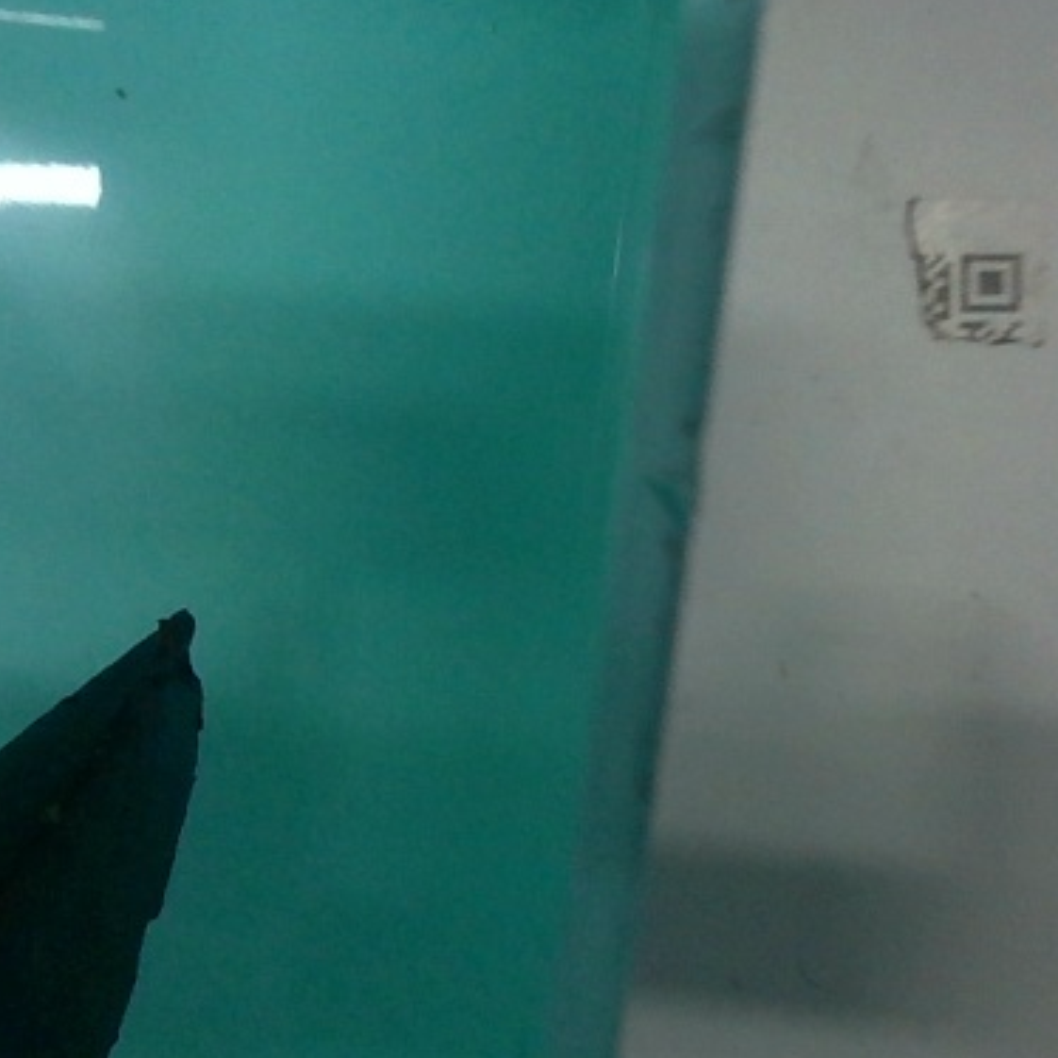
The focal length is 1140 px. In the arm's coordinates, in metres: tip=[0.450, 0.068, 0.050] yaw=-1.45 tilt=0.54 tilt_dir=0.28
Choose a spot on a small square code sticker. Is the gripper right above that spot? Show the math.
Small square code sticker: at (988, 281)
Going straight down, the gripper lands at: (671, 586)
Error right in the picture ~ 0.042 m
Error up in the picture ~ 0.042 m
Picture right, in the arm's axes = (cos(yaw), sin(yaw)) = (cos(-1.45), sin(-1.45)) = (0.121, -0.993)
Picture up, in the arm's axes = (-sin(yaw), cos(yaw)) = (0.993, 0.121)
Move = error right * picture right + error up * picture up = 0.042 * (0.121, -0.993) + 0.042 * (0.993, 0.121) = (0.047, -0.037) m
Goal = tip + move = (0.450, 0.068) + (0.047, -0.037) = (0.497, 0.031) m
Distance to move = sqrt(0.047**2 + (-0.037)**2) = 0.060 m
Lined up (within 0.02 m)? 0.060 >= 0.02, so no
